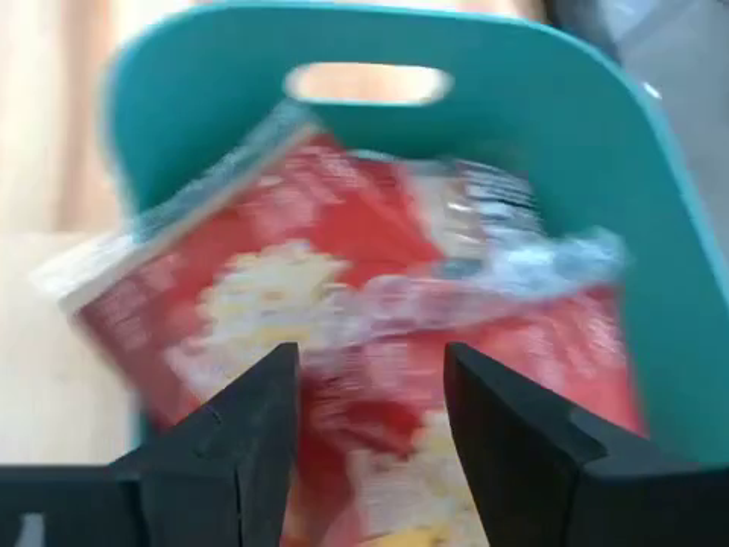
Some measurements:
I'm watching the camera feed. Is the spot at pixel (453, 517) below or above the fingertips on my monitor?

below

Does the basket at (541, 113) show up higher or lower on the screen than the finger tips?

higher

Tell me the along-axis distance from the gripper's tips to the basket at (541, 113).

107 millimeters

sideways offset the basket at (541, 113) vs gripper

73 millimeters right

